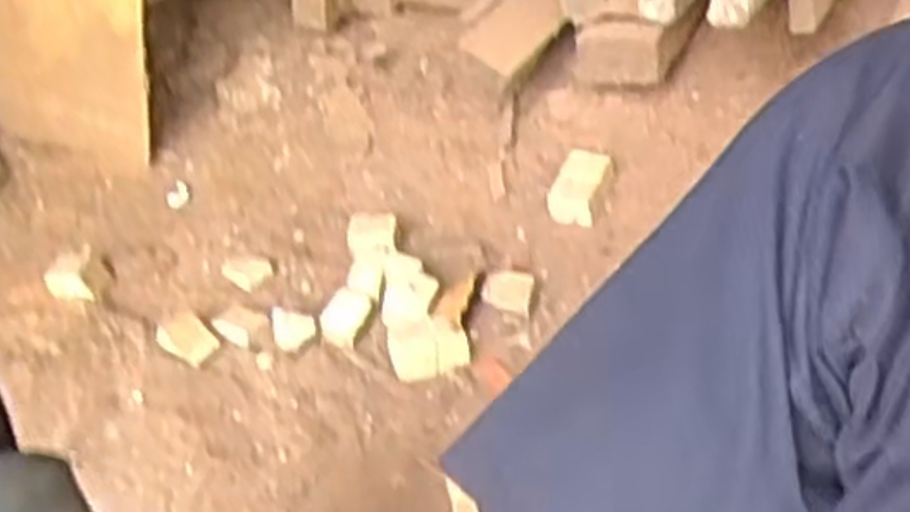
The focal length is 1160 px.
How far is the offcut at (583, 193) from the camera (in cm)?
105.9
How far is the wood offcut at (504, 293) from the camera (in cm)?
95.9
